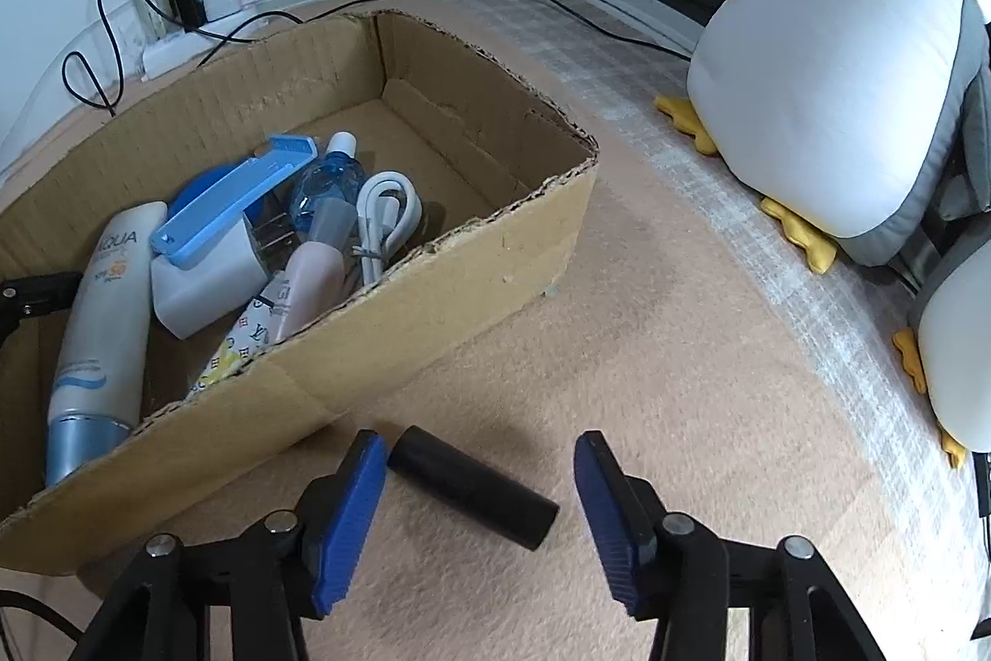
the black cylinder @ 472,489 physical width:
16 millimetres.
larger camera distance the black cylinder @ 472,489 or the tan mat @ 683,403:
The tan mat.
